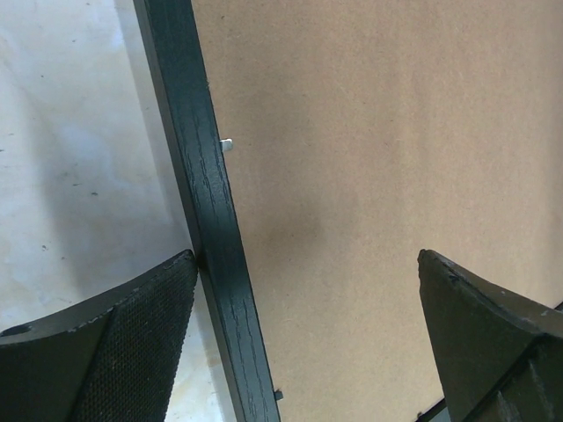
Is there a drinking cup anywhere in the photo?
No, there is no drinking cup in the photo.
Is the spot at (232, 356) nearer to the point the photo was taken from than the spot at (332, 252)?
Yes.
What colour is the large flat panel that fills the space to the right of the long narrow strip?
Light brown
Check if the spot at (288, 328) is closer to camera than the spot at (135, 146).
No.
Which of these is closer to the viewer: the spot at (427, 221) or the spot at (126, 377)?
The spot at (126, 377).
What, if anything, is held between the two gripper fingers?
Nothing is clamped between the fingers, though the left one is right up against or over the dark strip.
Which of the two, the spot at (487, 299) or the board at pixel (404, 131), is further from the camera?
The board at pixel (404, 131).
